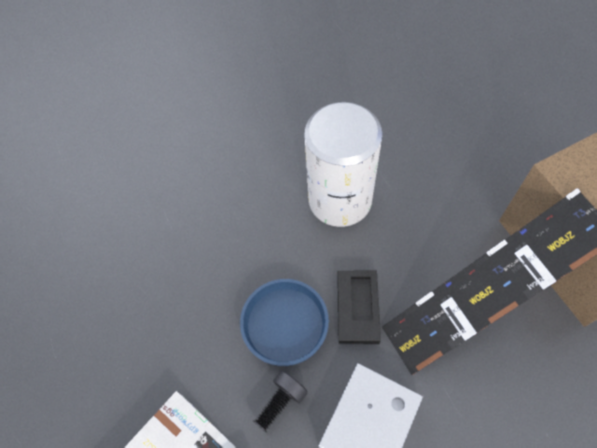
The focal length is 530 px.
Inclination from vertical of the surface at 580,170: 90 deg
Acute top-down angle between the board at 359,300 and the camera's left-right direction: 89 deg
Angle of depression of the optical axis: 63 deg
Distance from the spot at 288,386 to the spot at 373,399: 0.071 m
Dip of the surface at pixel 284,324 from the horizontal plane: 0 deg
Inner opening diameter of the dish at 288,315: 0.076 m
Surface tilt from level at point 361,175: 90 deg
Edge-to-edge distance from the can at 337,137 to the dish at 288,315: 0.072 m
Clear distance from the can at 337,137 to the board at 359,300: 0.051 m
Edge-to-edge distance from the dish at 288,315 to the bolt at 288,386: 0.005 m
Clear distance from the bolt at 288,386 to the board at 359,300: 0.052 m
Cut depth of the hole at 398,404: 0.010 m
